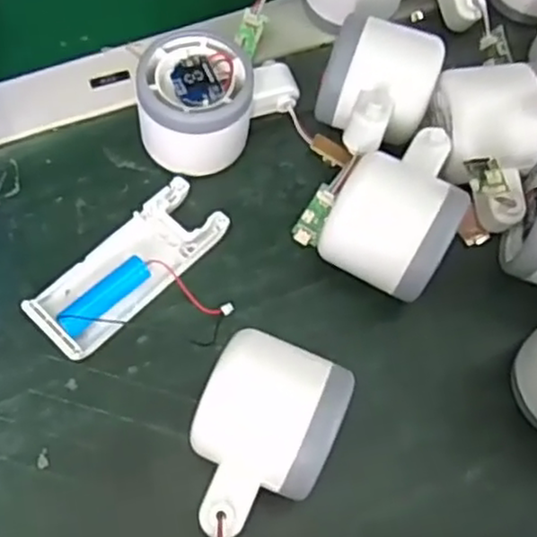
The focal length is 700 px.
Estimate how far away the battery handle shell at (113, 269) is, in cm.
35.2
